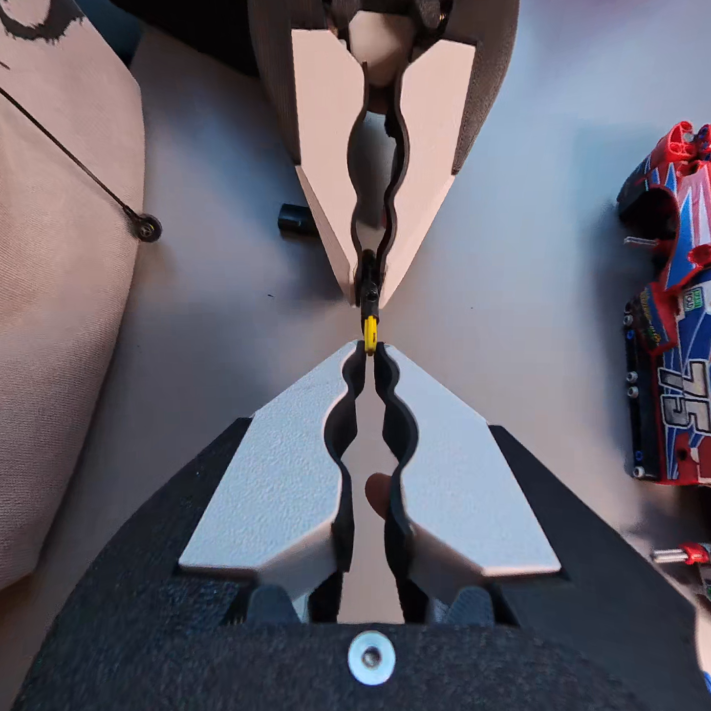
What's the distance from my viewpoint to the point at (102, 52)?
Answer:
I'd estimate 21.7 cm.
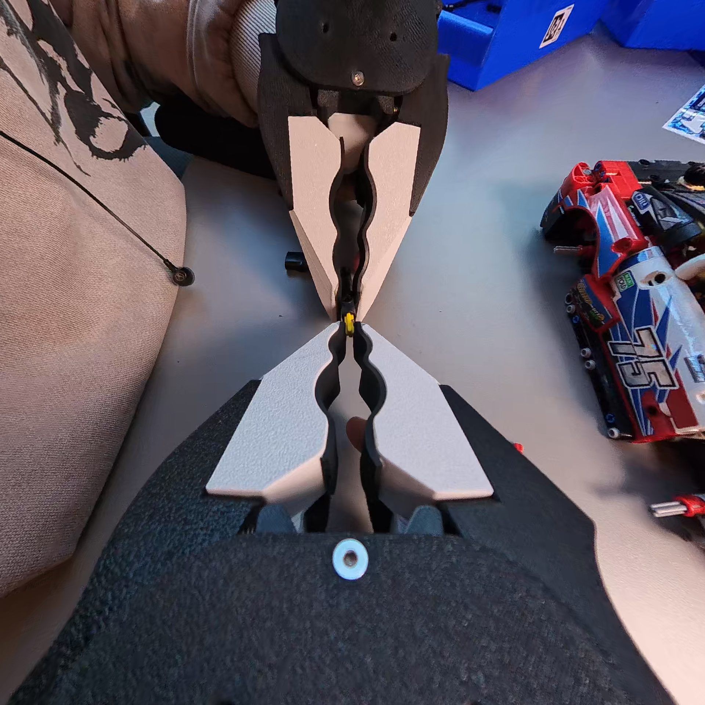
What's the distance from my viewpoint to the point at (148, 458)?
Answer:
I'd estimate 15.2 cm.
